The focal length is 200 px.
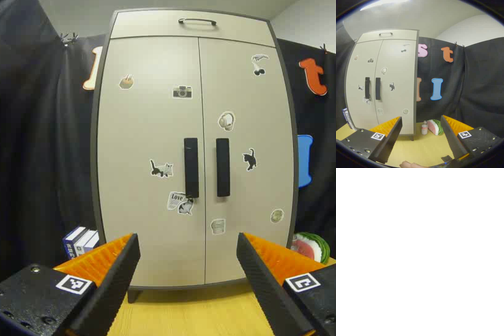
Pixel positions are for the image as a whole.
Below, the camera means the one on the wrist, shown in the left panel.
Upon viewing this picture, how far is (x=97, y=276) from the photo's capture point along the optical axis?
3.60 inches

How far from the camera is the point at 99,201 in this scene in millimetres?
391

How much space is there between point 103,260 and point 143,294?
0.50m

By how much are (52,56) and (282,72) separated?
102.8 centimetres

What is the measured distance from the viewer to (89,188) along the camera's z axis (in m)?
0.82

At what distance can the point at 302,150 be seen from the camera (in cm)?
59.6

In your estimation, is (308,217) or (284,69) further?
(308,217)

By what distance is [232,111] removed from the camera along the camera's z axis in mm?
387

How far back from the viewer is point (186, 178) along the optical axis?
14.54 inches

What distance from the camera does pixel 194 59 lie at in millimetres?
379

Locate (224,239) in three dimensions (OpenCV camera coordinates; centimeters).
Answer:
(12.5, 18.8, 40.6)

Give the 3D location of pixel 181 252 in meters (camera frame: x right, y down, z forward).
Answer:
(0.027, 0.219, 0.407)

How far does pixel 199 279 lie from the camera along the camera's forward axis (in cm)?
41.6

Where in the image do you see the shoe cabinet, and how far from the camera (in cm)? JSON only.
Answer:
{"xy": [196, 147], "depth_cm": 36.1}

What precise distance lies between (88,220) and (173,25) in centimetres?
91.0

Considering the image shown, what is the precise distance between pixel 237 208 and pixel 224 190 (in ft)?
0.23

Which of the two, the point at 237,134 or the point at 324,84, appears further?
the point at 324,84
